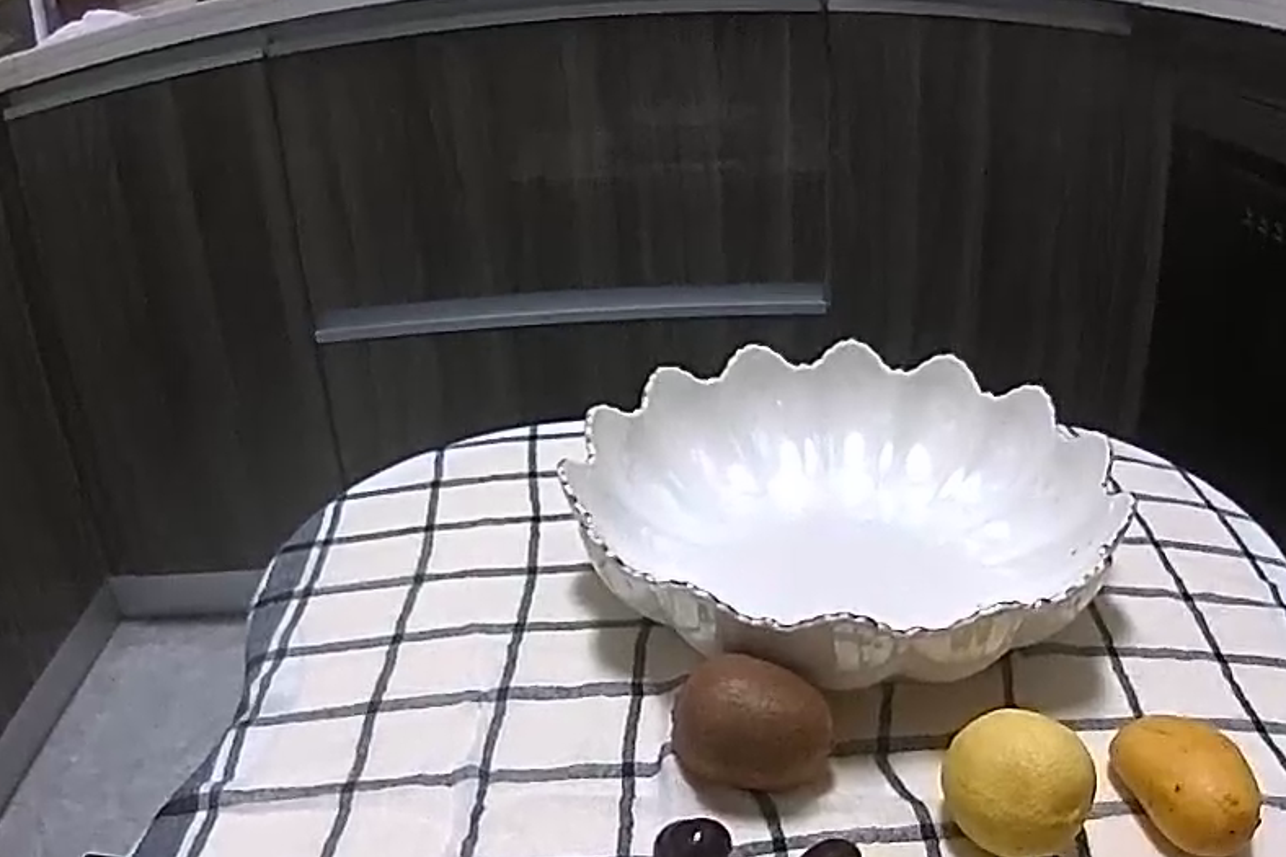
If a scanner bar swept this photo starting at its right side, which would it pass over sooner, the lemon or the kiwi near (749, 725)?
the lemon
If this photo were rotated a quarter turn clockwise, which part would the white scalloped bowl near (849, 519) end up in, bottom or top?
bottom
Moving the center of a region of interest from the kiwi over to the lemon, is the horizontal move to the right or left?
right
